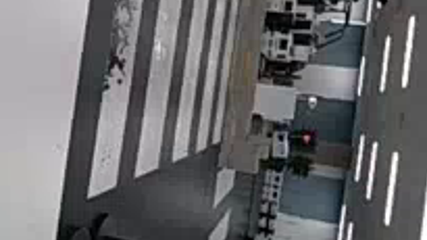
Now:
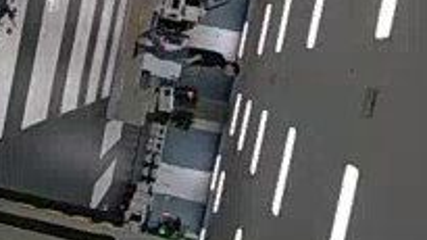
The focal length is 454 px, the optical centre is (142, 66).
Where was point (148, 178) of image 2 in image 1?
[266, 230]
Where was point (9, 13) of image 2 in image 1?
[118, 64]
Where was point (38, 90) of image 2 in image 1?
[149, 138]
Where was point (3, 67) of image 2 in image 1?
[115, 116]
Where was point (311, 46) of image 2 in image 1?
out of view
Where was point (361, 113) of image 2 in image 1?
out of view
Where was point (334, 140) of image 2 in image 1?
out of view
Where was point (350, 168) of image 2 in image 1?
out of view
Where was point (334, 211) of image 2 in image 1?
out of view
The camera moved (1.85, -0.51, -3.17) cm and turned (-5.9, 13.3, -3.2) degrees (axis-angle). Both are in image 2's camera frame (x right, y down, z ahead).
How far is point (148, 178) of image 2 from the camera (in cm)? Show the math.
Same point in image 1: (266, 230)
Lens distortion: small
With the camera's turn undone = (266, 230) rotated by (5.9, -13.3, 3.2) degrees = (148, 178)
Parallax in x = 148 - 148 = 0 px, too small to triangulate
Depth by eye ≈ 1456.6 cm
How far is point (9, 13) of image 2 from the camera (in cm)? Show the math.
Same point in image 1: (118, 64)
Lens distortion: small
With the camera's turn undone = (118, 64) rotated by (5.9, -13.3, 3.2) degrees = (10, 11)
Parallax in y = 11 - 13 = -2 px, too small to triangulate
Depth by eye ≈ 264.0 cm
